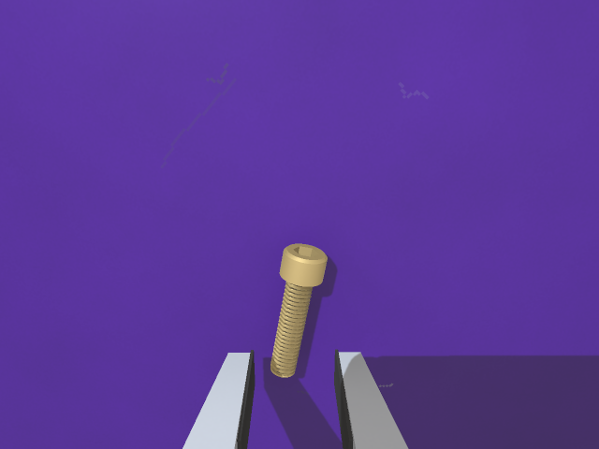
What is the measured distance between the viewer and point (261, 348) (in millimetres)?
139

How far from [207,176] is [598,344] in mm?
129

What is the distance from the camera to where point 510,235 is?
126 millimetres

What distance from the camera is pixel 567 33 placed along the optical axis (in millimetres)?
109

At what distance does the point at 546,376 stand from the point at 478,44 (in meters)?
0.10

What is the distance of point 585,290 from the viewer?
0.432 feet

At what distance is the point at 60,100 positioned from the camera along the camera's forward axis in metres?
0.11

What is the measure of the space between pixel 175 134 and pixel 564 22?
0.332 ft

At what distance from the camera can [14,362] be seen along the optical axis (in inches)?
5.57

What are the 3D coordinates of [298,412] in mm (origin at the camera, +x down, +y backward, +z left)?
(63, -147, 1)

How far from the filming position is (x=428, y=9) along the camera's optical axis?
0.11m

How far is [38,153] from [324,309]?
93mm

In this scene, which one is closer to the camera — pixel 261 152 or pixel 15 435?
pixel 261 152

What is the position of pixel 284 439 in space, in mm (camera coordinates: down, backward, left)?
(74, -151, 5)

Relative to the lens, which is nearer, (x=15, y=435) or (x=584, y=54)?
(x=584, y=54)

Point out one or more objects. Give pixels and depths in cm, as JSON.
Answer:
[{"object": "bolt", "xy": [296, 303], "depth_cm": 12.3}]

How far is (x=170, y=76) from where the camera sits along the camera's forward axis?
11.2cm
